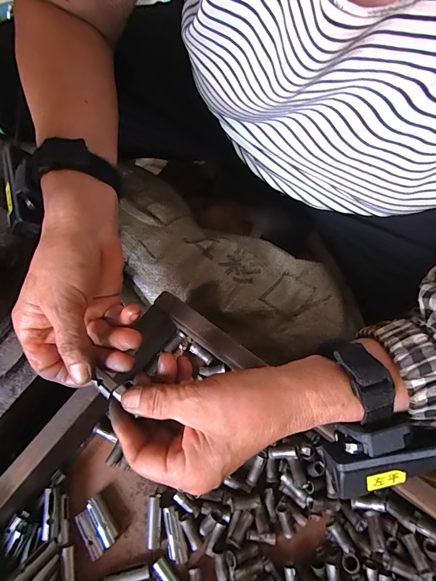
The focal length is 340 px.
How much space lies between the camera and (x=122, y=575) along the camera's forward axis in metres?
0.272

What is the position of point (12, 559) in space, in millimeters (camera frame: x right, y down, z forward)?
(-160, 210, 269)

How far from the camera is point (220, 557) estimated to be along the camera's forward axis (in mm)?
270

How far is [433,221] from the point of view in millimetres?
335

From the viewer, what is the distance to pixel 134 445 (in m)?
0.222

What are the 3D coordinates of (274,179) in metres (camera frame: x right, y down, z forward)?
(0.060, -0.120, 0.372)

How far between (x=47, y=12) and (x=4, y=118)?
16.3 cm

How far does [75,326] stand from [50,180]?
0.109 m

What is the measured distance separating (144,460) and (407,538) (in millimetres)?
208

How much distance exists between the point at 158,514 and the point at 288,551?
11.0cm

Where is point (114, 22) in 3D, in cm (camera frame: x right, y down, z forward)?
(-9.3, -24.2, 31.1)

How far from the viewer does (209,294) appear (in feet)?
1.185

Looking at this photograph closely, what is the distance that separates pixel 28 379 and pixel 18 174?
0.576ft

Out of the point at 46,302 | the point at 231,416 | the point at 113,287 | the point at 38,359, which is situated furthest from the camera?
the point at 113,287

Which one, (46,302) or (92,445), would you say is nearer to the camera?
(46,302)

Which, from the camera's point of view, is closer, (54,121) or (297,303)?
(54,121)

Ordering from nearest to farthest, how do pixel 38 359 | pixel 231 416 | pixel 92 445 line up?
pixel 231 416 → pixel 38 359 → pixel 92 445

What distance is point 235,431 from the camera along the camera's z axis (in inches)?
7.97

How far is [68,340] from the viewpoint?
23.5cm

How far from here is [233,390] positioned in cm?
20.8

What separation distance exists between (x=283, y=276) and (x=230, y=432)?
201 mm

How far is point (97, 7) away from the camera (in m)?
0.290
